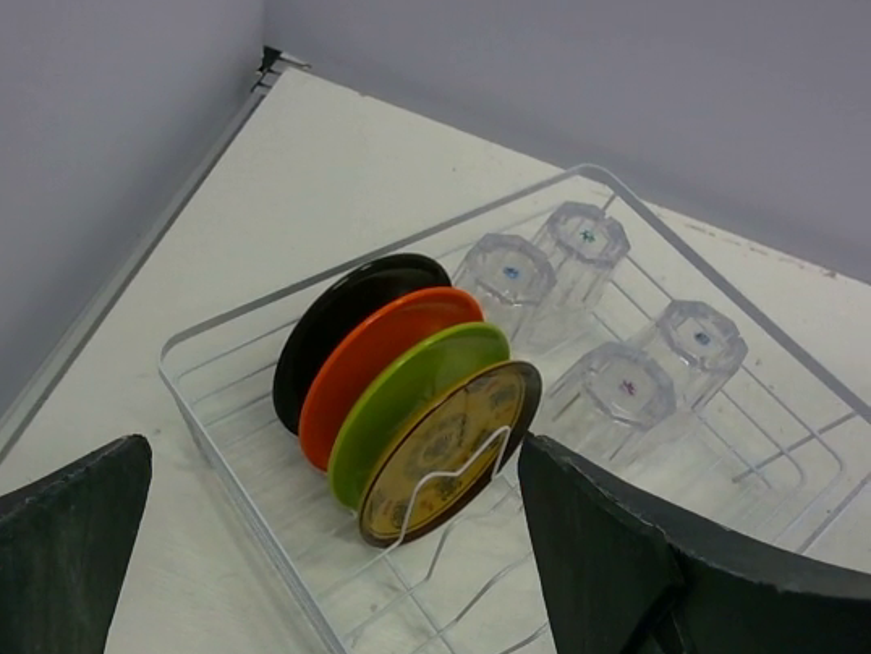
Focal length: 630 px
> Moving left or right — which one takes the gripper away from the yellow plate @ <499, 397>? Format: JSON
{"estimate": "left"}
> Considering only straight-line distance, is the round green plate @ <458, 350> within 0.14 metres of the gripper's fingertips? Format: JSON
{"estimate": false}
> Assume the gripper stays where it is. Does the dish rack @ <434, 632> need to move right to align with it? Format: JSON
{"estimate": false}
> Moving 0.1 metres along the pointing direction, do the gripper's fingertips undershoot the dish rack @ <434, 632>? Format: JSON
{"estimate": false}
